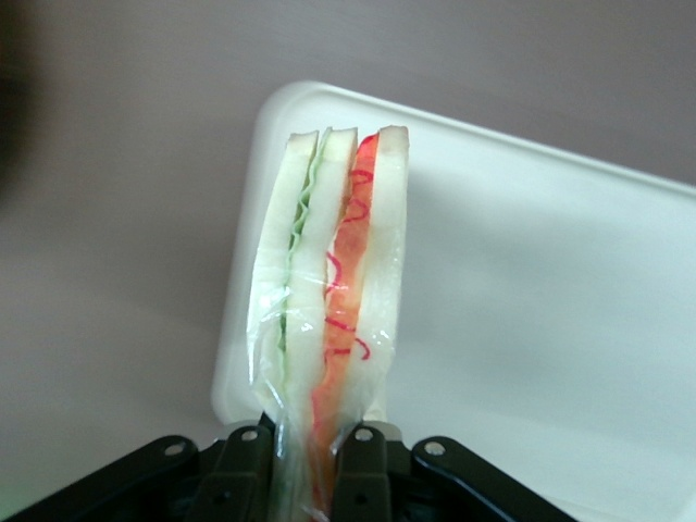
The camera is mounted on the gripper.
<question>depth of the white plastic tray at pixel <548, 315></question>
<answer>27.7 cm</answer>
